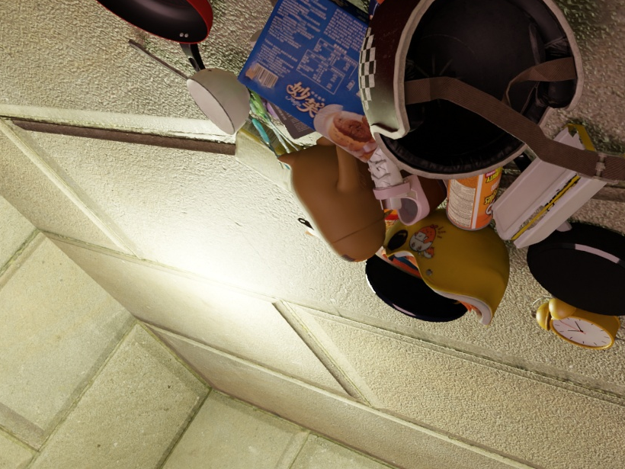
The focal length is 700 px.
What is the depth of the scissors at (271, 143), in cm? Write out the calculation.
Edge pixels: (250, 120), (288, 165)
Real size parallel to the image plane: about 10.0 cm
Size in the image = sqrt((288 - 250)^2 + (165 - 120)^2) = 59 px
Distance = focal length * real size / size in the image = 700 * 10.0 / 59 = 118.6 cm
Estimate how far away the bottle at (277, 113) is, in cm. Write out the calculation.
Edge pixels: (250, 39), (301, 138)
Real size parallel to the image plane: about 16.7 cm
Size in the image = sqrt((301 - 250)^2 + (138 - 39)^2) = 111 px
Distance = focal length * real size / size in the image = 700 * 16.7 / 111 = 105.3 cm
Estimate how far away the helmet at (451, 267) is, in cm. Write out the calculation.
Edge pixels: (389, 225), (502, 298)
Real size parallel to the image plane: about 22.1 cm
Size in the image = sqrt((502 - 389)^2 + (298 - 225)^2) = 135 px
Distance = focal length * real size / size in the image = 700 * 22.1 / 135 = 114.6 cm
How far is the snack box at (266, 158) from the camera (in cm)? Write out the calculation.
Edge pixels: (238, 131), (291, 194)
Real size parallel to the image plane: about 15.2 cm
Size in the image = sqrt((291 - 238)^2 + (194 - 131)^2) = 82 px
Distance = focal length * real size / size in the image = 700 * 15.2 / 82 = 129.8 cm
